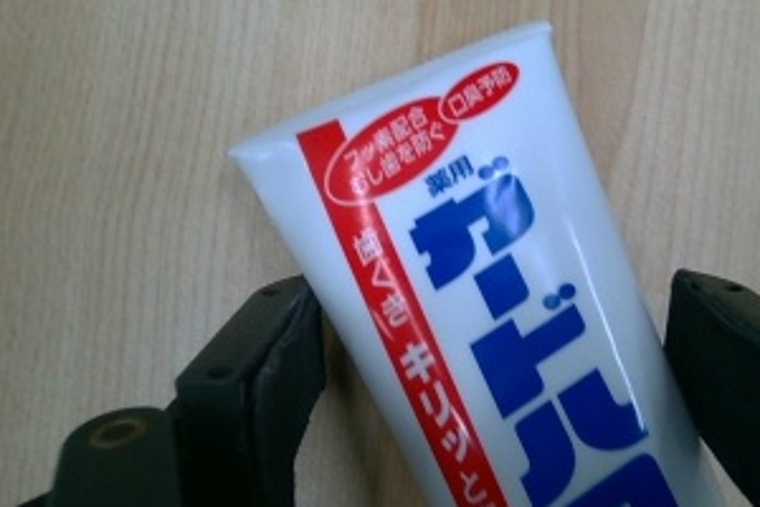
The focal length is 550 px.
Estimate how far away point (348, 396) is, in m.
0.11
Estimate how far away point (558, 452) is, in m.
0.09
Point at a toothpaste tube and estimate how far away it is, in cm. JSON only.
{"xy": [426, 186], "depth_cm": 8.6}
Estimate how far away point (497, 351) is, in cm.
7.7
